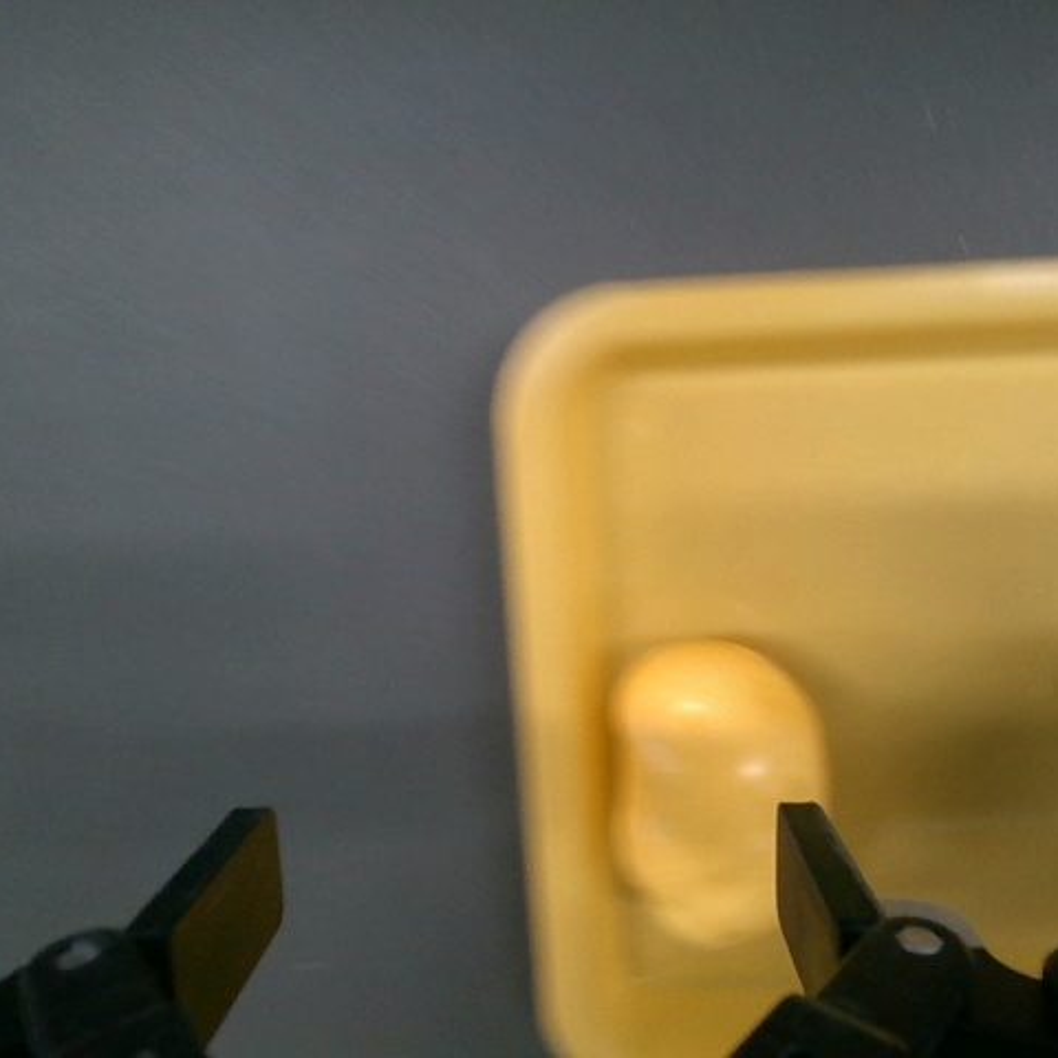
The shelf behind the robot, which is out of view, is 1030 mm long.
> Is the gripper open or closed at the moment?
The gripper is open.
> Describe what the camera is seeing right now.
A yellow tray with rounded corners rests on a plain dark grey surface, partly cut off by the edge of the view. A smooth, shiny, yellowish lump sits inside it near one side. Two dark gripper fingers reach in from the bottom of the picture.
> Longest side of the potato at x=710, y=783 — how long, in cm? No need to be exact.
9 cm
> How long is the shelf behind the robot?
1030 mm
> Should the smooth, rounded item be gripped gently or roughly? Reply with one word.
Gently
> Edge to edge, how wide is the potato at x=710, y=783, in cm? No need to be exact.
6 cm
